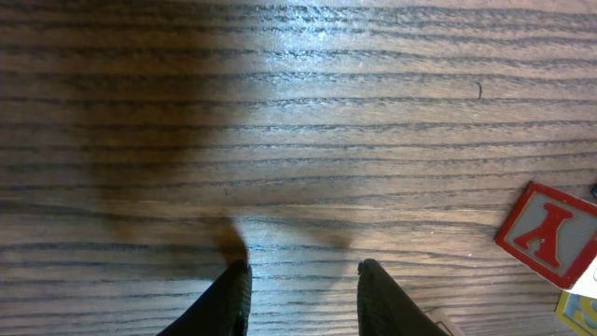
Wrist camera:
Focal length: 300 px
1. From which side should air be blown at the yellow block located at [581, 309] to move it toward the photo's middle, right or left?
right
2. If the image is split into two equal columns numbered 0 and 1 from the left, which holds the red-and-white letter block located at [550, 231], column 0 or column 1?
column 1
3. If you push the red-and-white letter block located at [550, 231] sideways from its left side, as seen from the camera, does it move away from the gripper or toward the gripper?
away from the gripper
